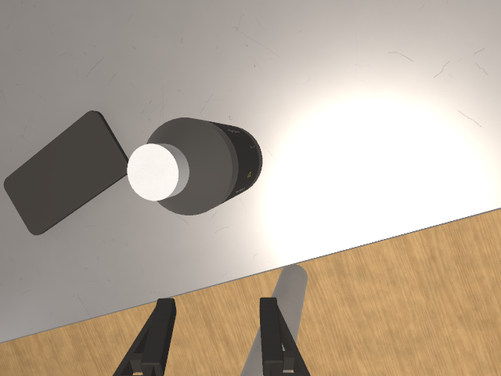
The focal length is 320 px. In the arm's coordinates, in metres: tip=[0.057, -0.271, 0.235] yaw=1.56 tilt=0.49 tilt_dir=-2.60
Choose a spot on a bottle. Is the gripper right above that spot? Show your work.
Bottle: pixel (195, 165)
Going straight down, the gripper lands at: (277, 221)
Error right in the image ≈ -0.029 m
Error up in the image ≈ 0.057 m
Image right, in the arm's axes = (cos(yaw), sin(yaw)) = (cos(1.56), sin(1.56)) = (0.011, 1.000)
Image up, in the arm's axes = (-sin(yaw), cos(yaw)) = (-1.000, 0.011)
Move = error right × image right + error up × image up = -0.029 × (0.011, 1.000) + 0.057 × (-1.000, 0.011) = (-0.057, -0.028) m
New position = tip + move = (0.057, -0.271) + (-0.057, -0.028) = (0.000, -0.299) m
Length of the move = √((-0.057)² + (-0.028)²) = 0.064 m
Lined up (within 0.02 m)? 0.064 ≥ 0.02, so no
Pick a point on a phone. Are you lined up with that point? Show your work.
Phone: pixel (66, 173)
Going straight down, the gripper lands at: (277, 221)
Error right in the image ≈ -0.216 m
Error up in the image ≈ 0.040 m
Image right, in the arm's axes = (cos(yaw), sin(yaw)) = (cos(1.56), sin(1.56)) = (0.011, 1.000)
Image up, in the arm's axes = (-sin(yaw), cos(yaw)) = (-1.000, 0.011)
Move = error right × image right + error up × image up = -0.216 × (0.011, 1.000) + 0.040 × (-1.000, 0.011) = (-0.042, -0.216) m
New position = tip + move = (0.057, -0.271) + (-0.042, -0.216) = (0.015, -0.487) m
Length of the move = √((-0.042)² + (-0.216)²) = 0.220 m
Lined up (within 0.02 m)? 0.220 ≥ 0.02, so no
